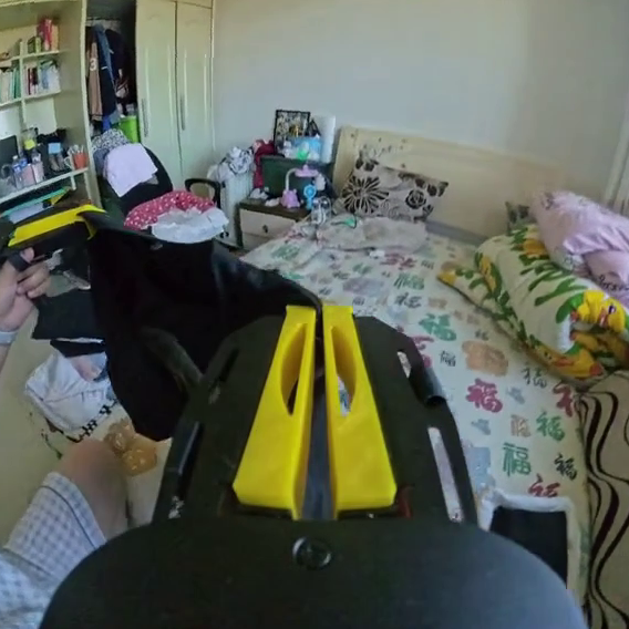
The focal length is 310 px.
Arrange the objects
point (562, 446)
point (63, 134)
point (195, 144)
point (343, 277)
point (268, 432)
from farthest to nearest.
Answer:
point (195, 144), point (63, 134), point (343, 277), point (562, 446), point (268, 432)

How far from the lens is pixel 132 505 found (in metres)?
0.55

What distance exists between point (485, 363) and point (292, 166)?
72.89 inches

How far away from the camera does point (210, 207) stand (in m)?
1.91

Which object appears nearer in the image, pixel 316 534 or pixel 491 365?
pixel 316 534

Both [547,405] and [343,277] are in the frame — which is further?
[343,277]

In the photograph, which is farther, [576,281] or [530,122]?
[530,122]

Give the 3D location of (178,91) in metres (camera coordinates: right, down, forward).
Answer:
(-1.216, -1.981, 2.208)

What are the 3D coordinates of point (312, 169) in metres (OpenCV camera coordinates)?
(-0.014, -0.990, 2.003)

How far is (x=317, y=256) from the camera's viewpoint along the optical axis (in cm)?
159.9

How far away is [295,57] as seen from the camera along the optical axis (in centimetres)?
204.1

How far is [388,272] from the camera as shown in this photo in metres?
1.48

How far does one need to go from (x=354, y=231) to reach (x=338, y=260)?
34.7 centimetres

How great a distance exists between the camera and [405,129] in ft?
6.36

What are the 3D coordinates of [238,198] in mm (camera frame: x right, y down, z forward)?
(-600, -911, 2315)

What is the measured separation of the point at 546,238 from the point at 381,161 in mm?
1348

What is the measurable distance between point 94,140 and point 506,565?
2924 millimetres

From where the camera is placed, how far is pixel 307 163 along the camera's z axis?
80.77 inches

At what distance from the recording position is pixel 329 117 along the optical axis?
2.12 meters

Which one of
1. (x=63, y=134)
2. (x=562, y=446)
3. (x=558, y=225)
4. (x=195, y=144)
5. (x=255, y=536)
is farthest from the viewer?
(x=195, y=144)

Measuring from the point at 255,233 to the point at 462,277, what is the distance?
152.9cm

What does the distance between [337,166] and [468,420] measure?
6.620 feet

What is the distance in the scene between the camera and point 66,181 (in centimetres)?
180.5
